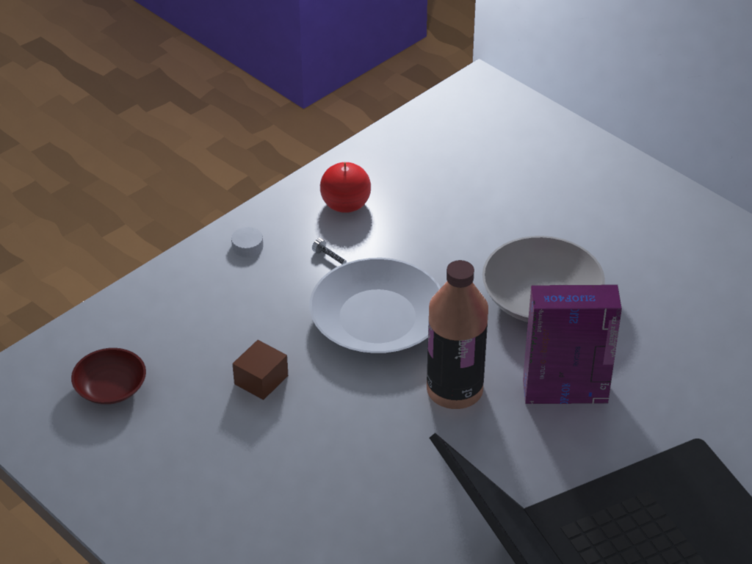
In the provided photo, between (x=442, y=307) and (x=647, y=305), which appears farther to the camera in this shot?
(x=647, y=305)

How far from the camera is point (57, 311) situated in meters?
2.872

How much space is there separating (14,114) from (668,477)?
1934mm

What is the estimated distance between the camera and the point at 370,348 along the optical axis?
1900 millimetres

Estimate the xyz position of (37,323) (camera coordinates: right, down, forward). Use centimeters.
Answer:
(-59.9, 7.3, 285.0)

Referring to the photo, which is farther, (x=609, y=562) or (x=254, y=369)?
(x=254, y=369)

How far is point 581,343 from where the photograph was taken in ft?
5.866

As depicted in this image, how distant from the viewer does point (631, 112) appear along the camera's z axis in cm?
216.7

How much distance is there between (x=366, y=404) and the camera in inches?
73.15

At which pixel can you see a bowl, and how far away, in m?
(109,375), 1.886 m

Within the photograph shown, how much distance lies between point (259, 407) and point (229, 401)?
3.6 centimetres

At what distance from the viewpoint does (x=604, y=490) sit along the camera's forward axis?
1.751 meters

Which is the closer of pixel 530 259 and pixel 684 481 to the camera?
pixel 684 481

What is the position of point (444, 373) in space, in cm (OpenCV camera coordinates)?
(7.7, 10.3, 181.6)

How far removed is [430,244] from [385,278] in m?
0.096

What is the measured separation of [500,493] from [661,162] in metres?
0.692

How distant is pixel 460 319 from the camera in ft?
5.770

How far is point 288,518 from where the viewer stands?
1739mm
